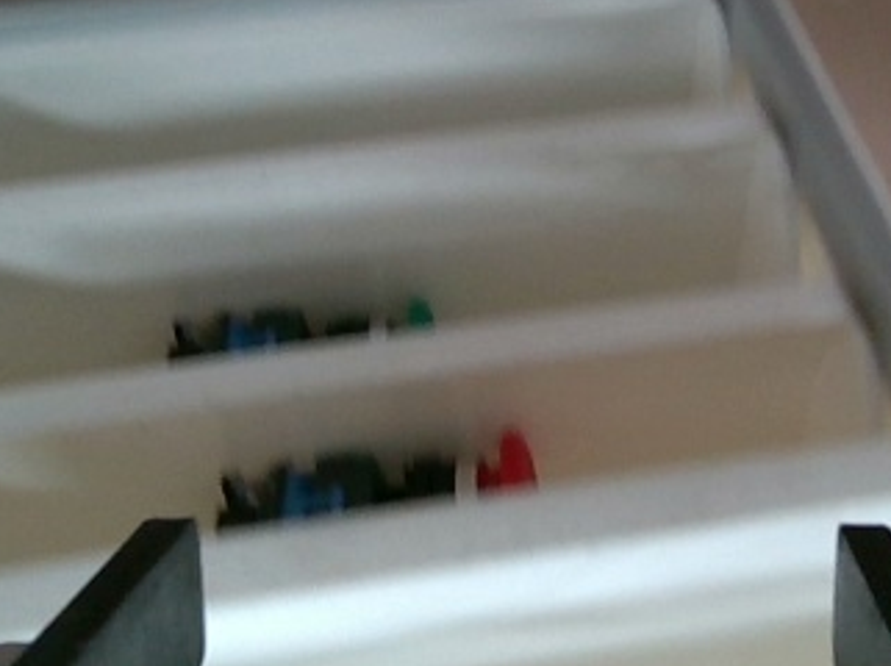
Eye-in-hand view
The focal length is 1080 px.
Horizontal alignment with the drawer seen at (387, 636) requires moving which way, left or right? Left
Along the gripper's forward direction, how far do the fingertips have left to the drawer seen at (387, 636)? 31 mm
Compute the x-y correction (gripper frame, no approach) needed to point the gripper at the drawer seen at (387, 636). Left 26 mm, down 25 mm
